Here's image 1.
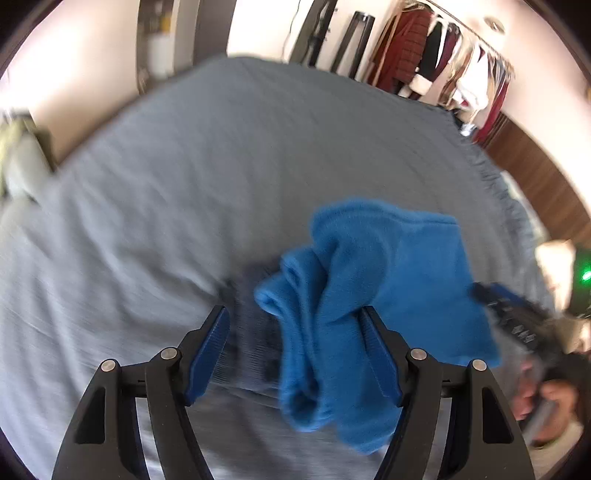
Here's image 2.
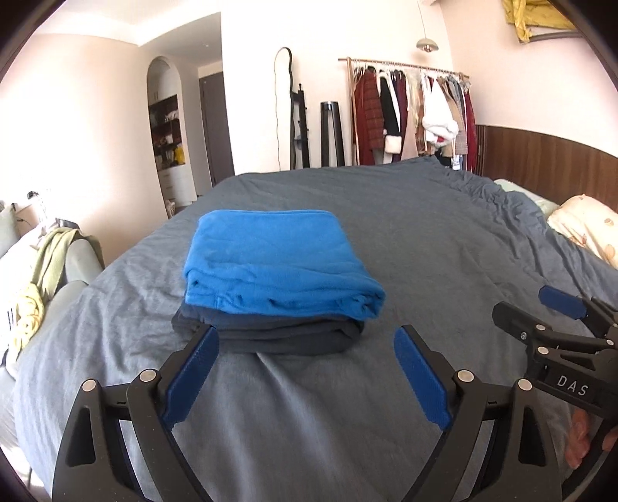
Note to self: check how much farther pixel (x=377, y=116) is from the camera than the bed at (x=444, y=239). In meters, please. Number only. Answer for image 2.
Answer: 0.783
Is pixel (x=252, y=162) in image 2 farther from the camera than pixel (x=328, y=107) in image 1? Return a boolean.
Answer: True
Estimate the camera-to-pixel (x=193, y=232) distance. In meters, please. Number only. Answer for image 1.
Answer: 0.265
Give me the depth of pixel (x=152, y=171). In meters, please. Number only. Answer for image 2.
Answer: 2.072
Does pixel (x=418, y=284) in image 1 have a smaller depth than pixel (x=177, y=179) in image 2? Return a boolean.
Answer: True
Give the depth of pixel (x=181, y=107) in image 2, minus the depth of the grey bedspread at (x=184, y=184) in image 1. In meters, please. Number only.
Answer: 2.189
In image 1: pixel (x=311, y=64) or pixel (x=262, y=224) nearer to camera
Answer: pixel (x=262, y=224)
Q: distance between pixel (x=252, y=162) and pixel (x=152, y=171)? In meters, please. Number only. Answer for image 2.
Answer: 1.222
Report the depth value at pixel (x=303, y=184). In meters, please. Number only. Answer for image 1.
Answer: 0.359
